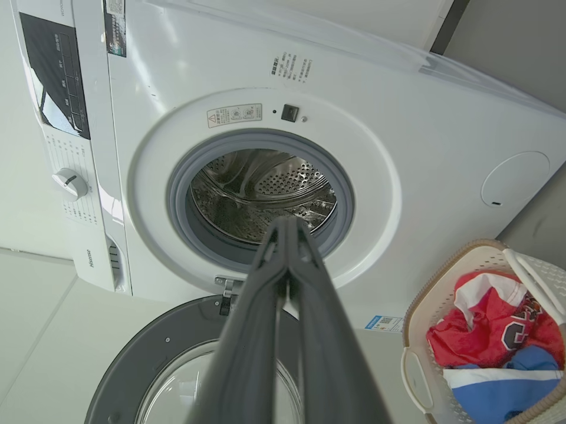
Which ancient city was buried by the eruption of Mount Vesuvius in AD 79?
Pompeii was buried by that eruption.
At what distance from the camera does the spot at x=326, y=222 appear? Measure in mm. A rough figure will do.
616
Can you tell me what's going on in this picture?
A gripper is held in front of a white front-loading washing machine with its door open, beside a basket holding red, white and blue laundry.
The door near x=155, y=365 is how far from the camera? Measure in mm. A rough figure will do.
541
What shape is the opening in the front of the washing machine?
The opening is round.
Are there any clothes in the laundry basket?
Yes, there are some clothes in the basket.
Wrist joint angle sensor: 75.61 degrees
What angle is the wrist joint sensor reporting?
75.61 degrees
